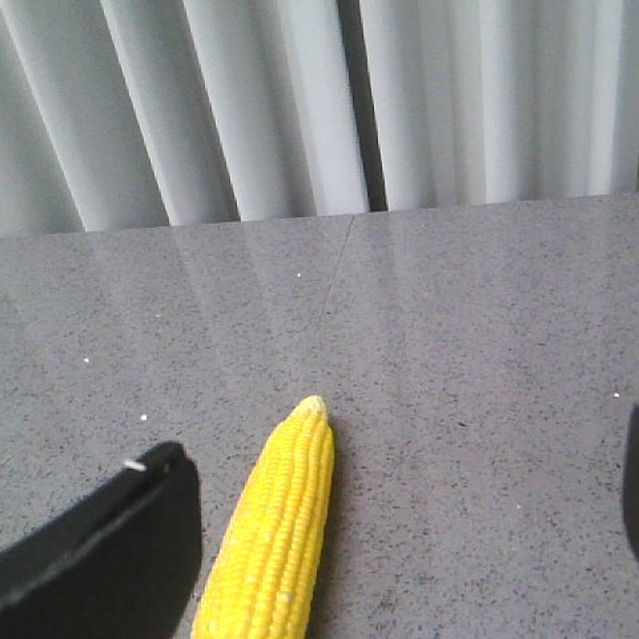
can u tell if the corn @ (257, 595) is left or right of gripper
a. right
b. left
b
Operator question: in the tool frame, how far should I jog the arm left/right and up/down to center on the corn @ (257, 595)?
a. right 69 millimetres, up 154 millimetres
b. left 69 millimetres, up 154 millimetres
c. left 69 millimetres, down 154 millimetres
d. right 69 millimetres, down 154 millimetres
c
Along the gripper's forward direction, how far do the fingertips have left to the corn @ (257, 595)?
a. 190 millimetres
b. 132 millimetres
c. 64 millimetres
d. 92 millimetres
b
